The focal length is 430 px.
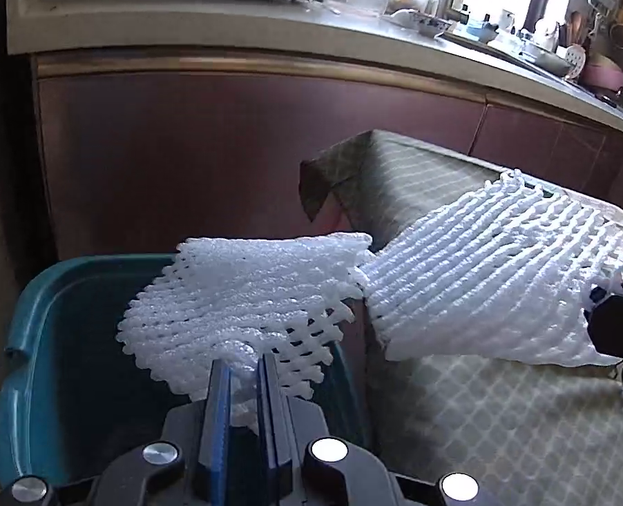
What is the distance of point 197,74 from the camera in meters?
0.46

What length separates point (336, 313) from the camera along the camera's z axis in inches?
6.35

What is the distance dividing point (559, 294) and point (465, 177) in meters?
0.29

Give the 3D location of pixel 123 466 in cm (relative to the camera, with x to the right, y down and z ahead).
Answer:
(-3.4, 4.1, 6.7)

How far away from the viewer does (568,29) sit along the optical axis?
146.7 centimetres

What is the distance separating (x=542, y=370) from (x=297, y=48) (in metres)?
0.45

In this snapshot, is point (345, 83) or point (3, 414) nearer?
point (3, 414)

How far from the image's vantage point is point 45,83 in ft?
1.23

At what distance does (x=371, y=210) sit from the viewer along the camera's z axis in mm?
361

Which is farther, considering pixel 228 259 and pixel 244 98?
pixel 244 98

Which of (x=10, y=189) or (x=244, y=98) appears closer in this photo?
(x=10, y=189)

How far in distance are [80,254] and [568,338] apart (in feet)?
1.90

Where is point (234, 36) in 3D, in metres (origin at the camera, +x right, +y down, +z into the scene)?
(-0.081, -0.252, 0.445)

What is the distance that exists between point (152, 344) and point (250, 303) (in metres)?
0.04

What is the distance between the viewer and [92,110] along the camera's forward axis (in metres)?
0.42

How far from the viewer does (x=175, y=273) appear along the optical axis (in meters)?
0.19

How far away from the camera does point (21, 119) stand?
402 millimetres

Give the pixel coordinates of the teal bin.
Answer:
[42,327]
